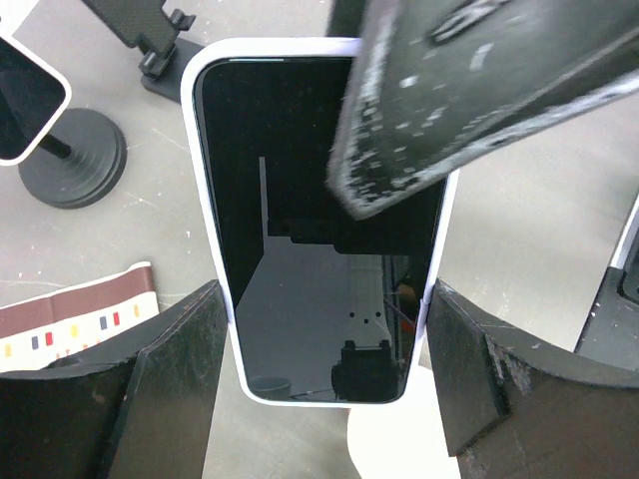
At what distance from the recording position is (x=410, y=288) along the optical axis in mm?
133

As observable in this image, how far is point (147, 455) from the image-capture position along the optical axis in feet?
0.262

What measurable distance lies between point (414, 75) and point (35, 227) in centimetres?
46.7

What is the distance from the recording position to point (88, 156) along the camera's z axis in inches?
15.80

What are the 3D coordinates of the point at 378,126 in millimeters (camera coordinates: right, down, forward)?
(10, -20, 70)

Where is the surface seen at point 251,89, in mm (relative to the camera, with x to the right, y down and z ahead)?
(-18, -38, 97)

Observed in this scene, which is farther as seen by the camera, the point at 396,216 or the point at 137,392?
the point at 396,216

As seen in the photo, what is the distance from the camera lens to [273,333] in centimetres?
14.8

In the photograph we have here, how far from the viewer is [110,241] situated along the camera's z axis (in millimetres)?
397

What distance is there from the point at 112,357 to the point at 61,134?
0.428m

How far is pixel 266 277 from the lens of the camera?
13.3 centimetres

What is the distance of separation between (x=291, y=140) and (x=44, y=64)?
0.259 m

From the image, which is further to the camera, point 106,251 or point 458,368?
point 106,251

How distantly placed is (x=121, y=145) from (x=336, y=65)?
391mm

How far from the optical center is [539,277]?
363mm

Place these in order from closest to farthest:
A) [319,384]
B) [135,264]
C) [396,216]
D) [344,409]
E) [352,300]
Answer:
1. [396,216]
2. [352,300]
3. [319,384]
4. [344,409]
5. [135,264]

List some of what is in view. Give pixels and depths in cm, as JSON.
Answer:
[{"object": "lavender case", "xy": [300, 220], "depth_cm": 12.0}]

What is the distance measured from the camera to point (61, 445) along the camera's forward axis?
0.192 ft
